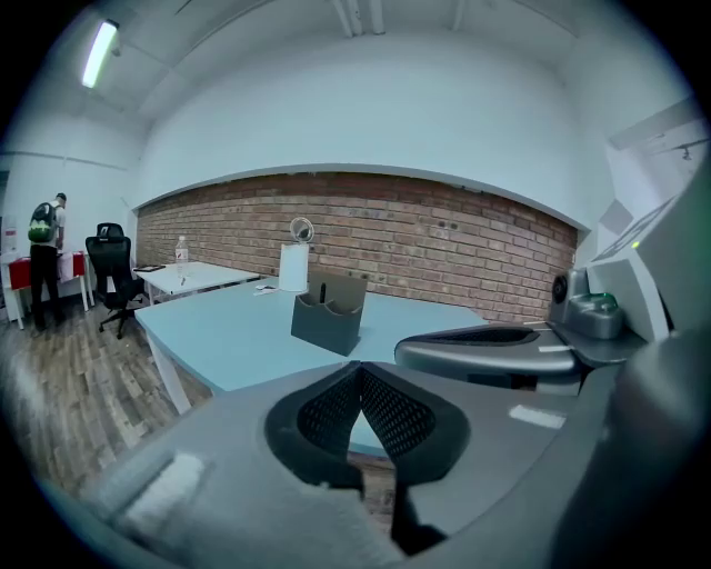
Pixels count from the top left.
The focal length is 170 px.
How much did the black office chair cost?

Can't tell from the photo.

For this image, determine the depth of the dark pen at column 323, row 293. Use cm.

35.8

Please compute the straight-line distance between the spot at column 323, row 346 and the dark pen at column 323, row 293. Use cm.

11.6

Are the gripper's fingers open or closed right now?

The gripper's fingers look nearly closed, with their tips together.

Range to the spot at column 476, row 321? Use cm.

62.1

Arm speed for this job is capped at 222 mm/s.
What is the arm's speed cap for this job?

222 mm/s

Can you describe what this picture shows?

A wide fisheye view from a gripper shows a pale blue table with a dark desk organizer and a round mirror on it, a brick wall behind, and a person with a backpack standing by a desk on the left.

